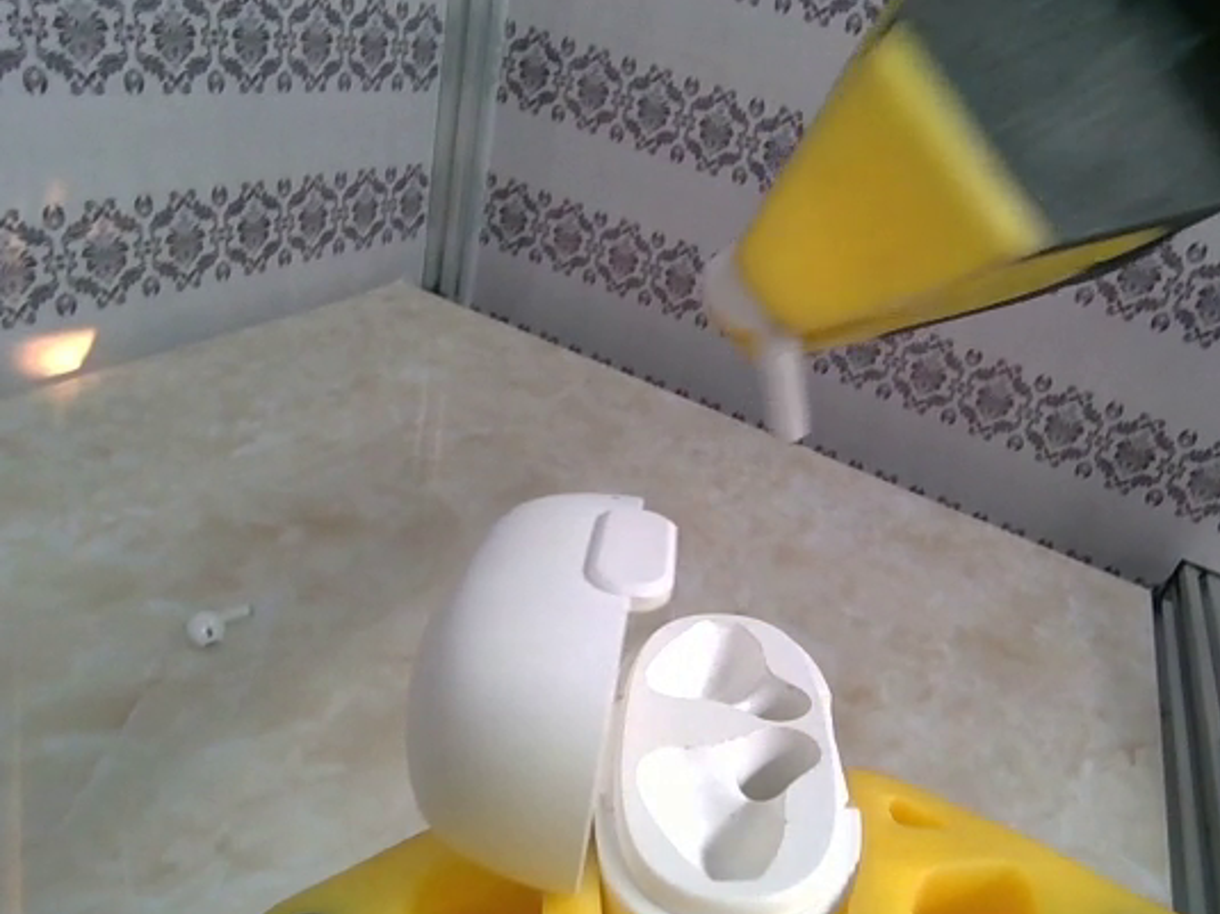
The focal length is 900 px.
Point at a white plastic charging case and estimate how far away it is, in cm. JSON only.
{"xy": [712, 776], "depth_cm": 7.2}
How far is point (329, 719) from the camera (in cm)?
39.5
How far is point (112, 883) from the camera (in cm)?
31.2
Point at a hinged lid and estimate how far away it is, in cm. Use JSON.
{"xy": [514, 684], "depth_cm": 6.1}
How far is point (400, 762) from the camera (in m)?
0.385
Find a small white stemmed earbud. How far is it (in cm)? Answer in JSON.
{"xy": [206, 627], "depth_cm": 41.2}
